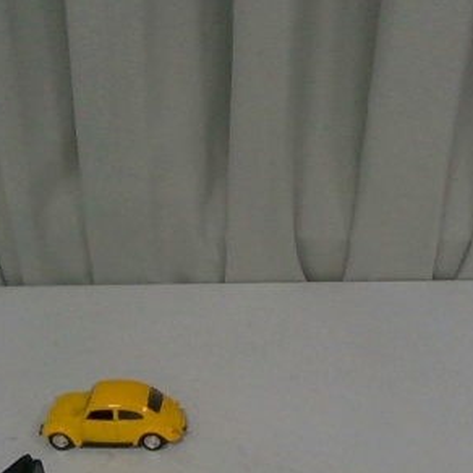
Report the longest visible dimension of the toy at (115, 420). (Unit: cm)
10.0 centimetres

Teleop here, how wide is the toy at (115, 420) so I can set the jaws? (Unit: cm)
4.6 centimetres

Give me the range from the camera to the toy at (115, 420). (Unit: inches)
17.8 inches

